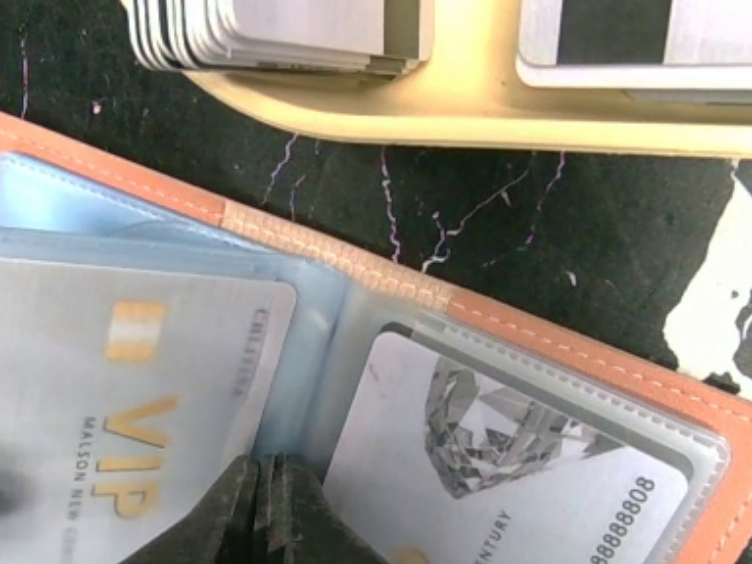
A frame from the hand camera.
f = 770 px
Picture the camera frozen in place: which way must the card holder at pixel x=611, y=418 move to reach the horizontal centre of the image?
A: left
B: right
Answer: A
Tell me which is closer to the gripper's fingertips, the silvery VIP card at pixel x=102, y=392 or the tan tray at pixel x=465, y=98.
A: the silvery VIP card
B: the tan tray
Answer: A
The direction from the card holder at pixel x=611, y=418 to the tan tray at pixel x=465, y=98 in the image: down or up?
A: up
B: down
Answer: A
